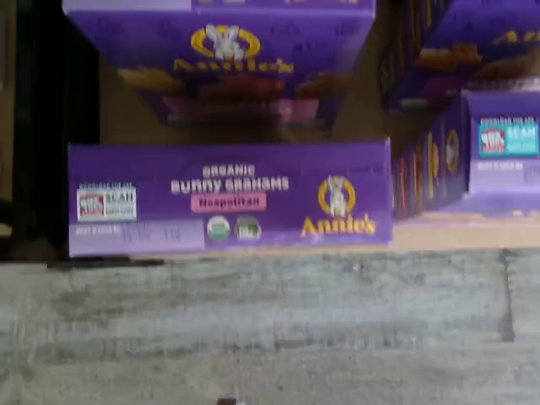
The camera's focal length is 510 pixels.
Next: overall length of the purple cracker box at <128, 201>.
135 millimeters
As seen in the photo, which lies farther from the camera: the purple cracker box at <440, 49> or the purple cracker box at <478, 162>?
the purple cracker box at <440, 49>
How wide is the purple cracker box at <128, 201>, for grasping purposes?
44 millimeters
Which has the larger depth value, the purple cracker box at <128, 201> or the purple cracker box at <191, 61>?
the purple cracker box at <191, 61>
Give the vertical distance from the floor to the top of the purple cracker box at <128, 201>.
278 millimeters
